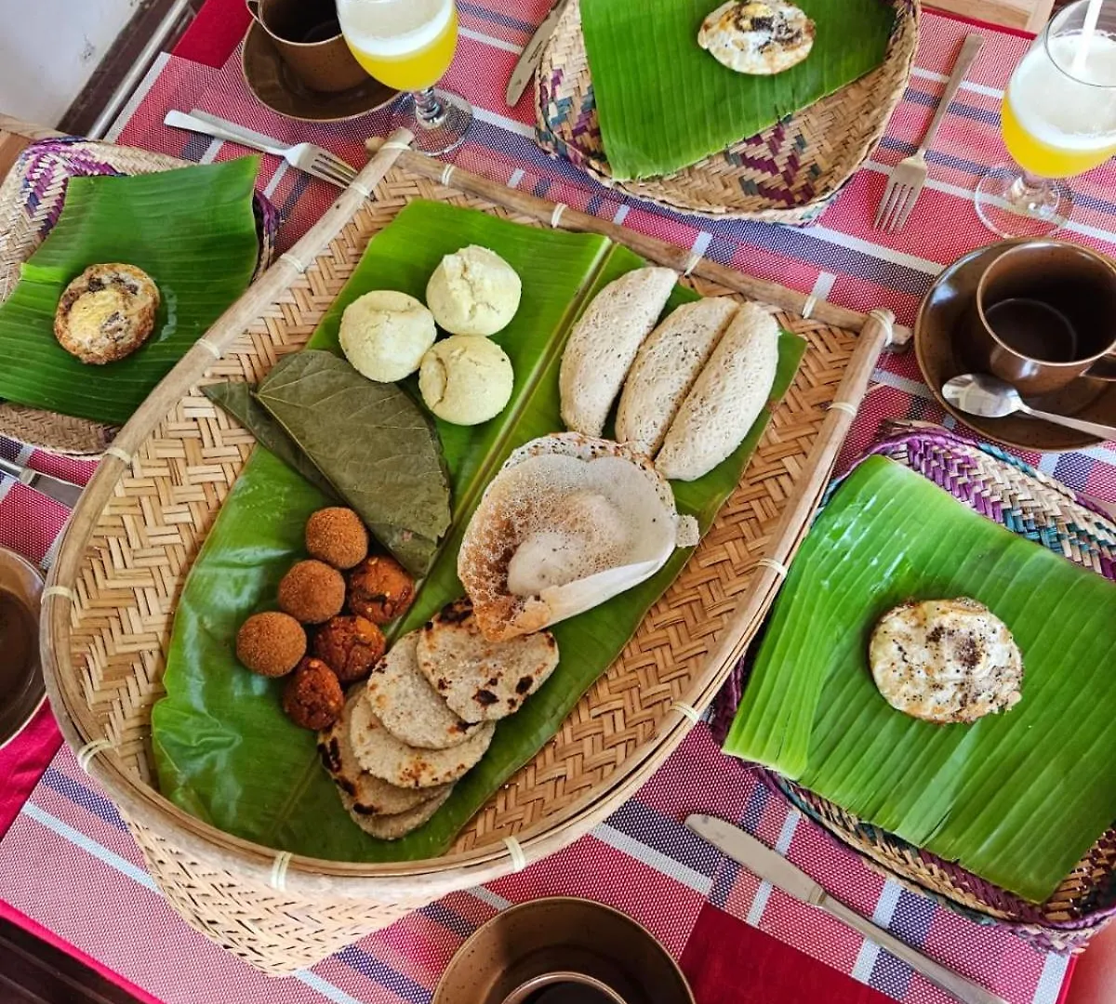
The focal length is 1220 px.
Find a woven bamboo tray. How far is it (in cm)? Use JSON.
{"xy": [195, 480], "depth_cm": 84.3}
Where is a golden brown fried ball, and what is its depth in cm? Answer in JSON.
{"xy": [350, 646], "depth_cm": 81.9}
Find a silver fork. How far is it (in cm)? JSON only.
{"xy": [916, 162], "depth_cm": 90.5}
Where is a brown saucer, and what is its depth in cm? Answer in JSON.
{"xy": [297, 93], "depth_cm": 100.1}
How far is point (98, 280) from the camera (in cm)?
90.8
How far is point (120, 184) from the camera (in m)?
0.944
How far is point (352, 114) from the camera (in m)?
0.984
